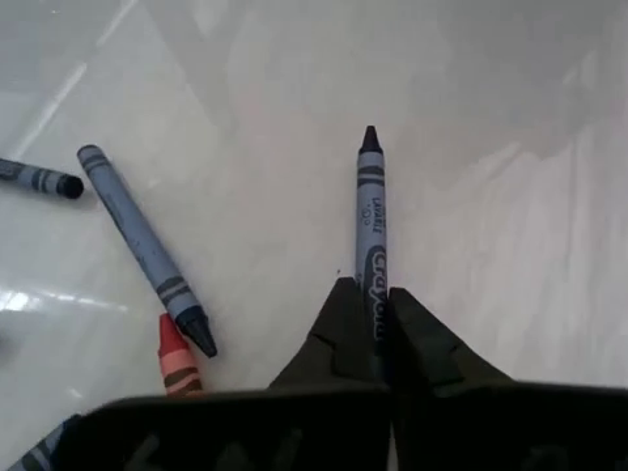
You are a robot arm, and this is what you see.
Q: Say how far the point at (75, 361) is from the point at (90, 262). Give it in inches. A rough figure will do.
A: around 1 in
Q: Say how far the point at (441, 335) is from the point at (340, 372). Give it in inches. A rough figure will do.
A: around 1 in
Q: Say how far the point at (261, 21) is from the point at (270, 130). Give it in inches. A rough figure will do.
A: around 2 in
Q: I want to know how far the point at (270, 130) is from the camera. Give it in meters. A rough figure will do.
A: around 0.14 m
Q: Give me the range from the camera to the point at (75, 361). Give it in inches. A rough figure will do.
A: around 5 in
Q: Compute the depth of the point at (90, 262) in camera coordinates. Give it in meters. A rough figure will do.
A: around 0.13 m
